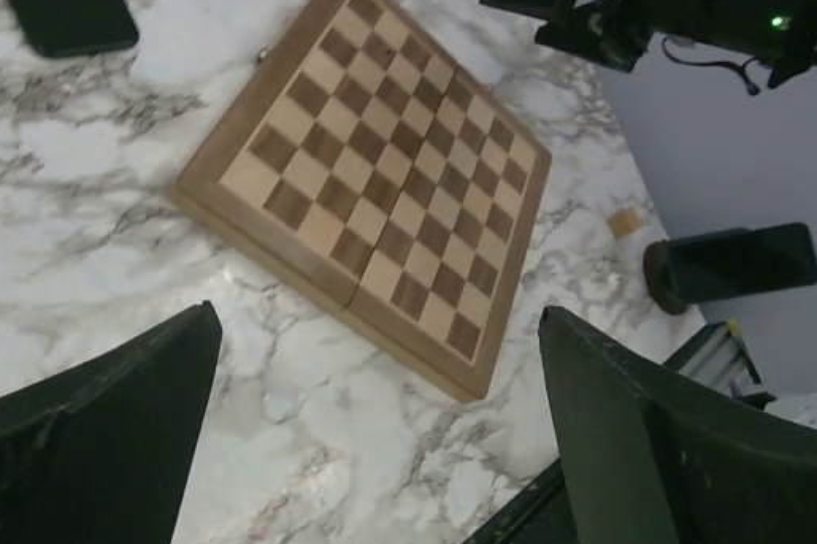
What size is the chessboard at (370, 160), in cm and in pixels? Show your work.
Physical size ~ 28.6 cm
Edges: (252, 76), (521, 267)
Size in the image = sqrt((521 - 252)**2 + (267 - 76)**2) = 330 px
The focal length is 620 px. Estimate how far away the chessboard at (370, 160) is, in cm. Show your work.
Depth = focal length * physical size / size in the image = 620 * 28.6 / 330 = 53.7 cm
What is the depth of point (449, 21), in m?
0.657
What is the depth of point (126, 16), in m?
0.425
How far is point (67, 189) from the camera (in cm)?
37.5
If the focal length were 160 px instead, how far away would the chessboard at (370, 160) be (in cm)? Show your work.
Depth = focal length * physical size / size in the image = 160 * 28.6 / 330 = 13.9 cm
